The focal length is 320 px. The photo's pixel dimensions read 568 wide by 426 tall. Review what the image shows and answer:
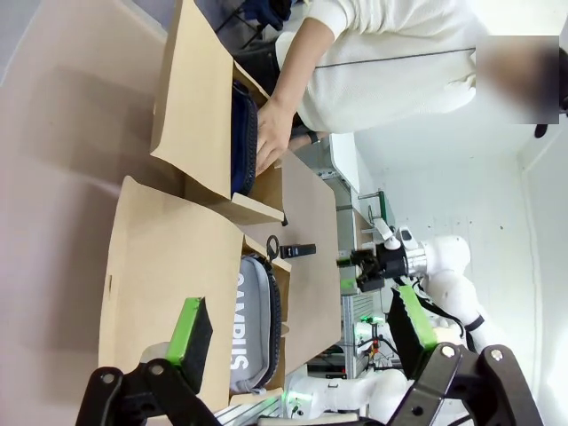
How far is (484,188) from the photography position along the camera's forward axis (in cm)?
317.8

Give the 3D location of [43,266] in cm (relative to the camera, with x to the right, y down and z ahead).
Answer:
(-24.4, 5.0, 26.1)

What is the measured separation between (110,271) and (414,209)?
3628 millimetres

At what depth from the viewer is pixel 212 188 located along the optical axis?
15.11 inches

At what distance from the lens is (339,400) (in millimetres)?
928

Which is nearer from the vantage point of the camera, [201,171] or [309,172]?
[201,171]

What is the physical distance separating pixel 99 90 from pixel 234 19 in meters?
2.143

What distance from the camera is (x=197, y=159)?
1.114 feet

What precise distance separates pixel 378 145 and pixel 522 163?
5.864 feet

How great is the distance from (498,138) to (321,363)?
2.870 metres

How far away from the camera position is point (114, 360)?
0.797 feet

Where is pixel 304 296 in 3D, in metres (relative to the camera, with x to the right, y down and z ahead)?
(0.059, 0.221, 0.879)

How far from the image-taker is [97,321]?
1.024 ft

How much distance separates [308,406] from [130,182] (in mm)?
952

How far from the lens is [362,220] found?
7.477 feet

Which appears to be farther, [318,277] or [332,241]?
[332,241]

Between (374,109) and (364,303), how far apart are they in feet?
5.840

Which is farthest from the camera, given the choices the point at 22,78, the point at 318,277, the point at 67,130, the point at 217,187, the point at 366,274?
the point at 318,277

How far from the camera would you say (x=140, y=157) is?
406 millimetres

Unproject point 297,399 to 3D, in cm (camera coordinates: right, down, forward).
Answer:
(4.7, 61.3, 96.6)

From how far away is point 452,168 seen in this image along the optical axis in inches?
133.90

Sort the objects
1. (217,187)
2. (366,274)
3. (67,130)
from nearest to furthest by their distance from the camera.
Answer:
1. (67,130)
2. (217,187)
3. (366,274)
